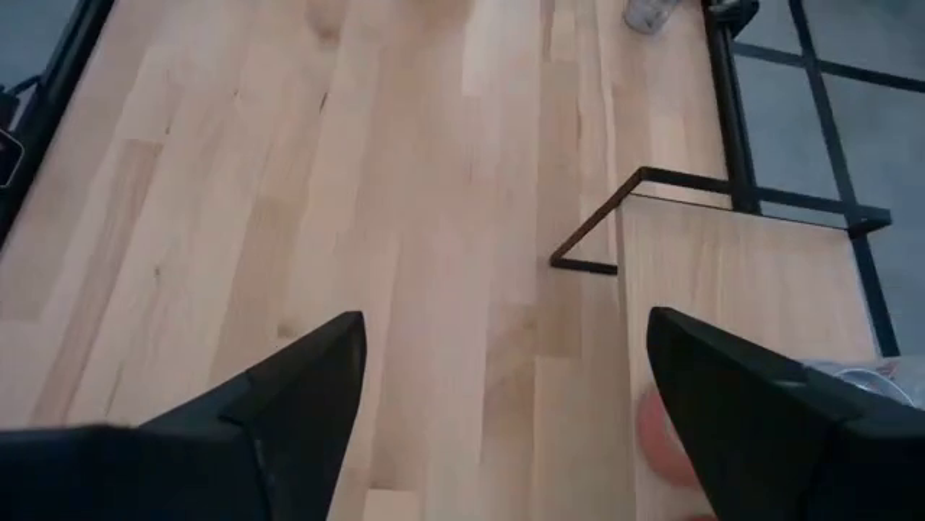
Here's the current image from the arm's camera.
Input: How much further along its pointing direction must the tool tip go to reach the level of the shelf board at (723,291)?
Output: 212 mm
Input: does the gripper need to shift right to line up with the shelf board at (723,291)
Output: Yes
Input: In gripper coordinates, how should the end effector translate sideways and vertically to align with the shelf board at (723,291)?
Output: Right: 176 mm, down: 83 mm
